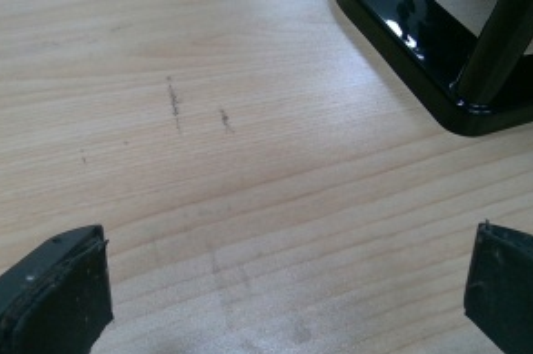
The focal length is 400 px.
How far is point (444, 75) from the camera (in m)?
0.169
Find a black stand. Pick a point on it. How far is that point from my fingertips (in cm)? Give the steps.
Where the fingertips would meet: at (279, 240), depth ≈ 11.2 cm
Black stand: at (486, 88), depth ≈ 15.4 cm
Forward = object depth - fingertip depth = 15.4 - 11.2 = 4.2 cm
Right of the fingertips ≈ 8.6 cm
Down from the fingertips ≈ -5.8 cm
Straight-line distance = √(forward² + right² + down²) = √(4.2² + 8.6² + (-5.8)²) = 11.2 cm
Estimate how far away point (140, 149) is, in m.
0.167
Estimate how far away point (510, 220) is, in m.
0.141
